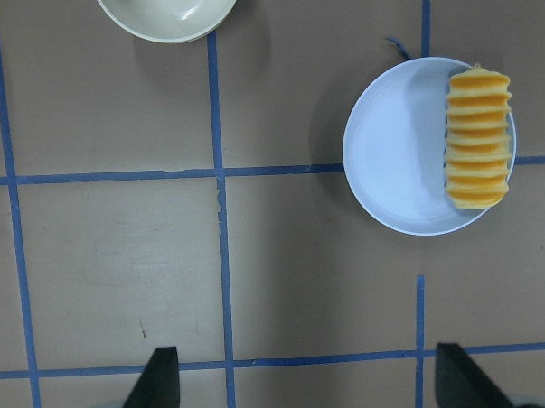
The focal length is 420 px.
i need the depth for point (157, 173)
~49.2 cm
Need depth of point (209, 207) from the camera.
~50.0 cm
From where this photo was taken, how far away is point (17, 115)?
~47.7 cm
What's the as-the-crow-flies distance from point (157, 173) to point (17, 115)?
~17.0 cm
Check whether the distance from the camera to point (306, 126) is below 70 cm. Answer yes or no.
Yes
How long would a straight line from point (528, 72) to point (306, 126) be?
~27.1 cm
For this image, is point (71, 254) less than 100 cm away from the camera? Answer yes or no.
Yes
